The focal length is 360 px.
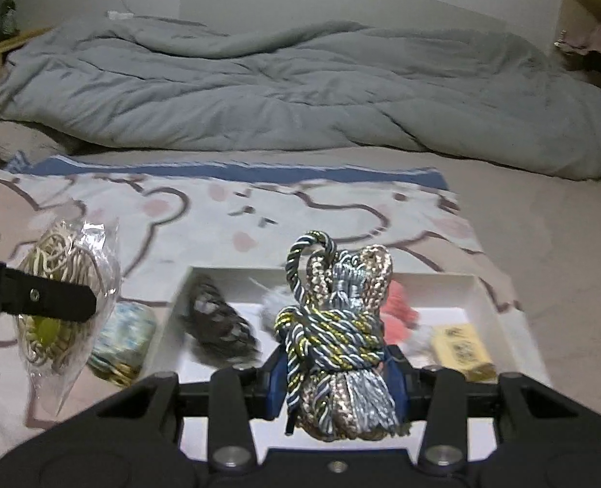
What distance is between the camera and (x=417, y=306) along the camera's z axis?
38.2 centimetres

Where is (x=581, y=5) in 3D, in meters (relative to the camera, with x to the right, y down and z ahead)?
(1.051, -0.974, 0.840)

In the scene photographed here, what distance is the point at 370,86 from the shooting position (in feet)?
2.50

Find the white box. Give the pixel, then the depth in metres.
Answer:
(473, 285), 0.362 metres

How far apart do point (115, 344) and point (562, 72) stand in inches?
54.13

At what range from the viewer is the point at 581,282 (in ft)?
1.43

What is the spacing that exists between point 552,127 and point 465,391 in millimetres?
965

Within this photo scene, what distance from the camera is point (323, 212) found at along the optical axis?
1.758 feet

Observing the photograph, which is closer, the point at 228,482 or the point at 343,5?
the point at 228,482

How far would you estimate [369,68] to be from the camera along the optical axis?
0.83 meters

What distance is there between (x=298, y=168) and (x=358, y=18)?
739mm

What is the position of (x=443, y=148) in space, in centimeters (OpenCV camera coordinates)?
(32.3, -22.5, 76.0)

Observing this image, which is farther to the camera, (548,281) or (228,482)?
(548,281)

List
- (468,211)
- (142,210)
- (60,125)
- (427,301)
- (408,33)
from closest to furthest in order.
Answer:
(427,301)
(142,210)
(468,211)
(60,125)
(408,33)

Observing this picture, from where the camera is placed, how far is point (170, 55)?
0.90 m

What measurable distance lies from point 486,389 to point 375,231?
0.43m

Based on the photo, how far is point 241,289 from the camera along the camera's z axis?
0.38 metres

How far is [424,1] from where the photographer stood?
0.98 meters
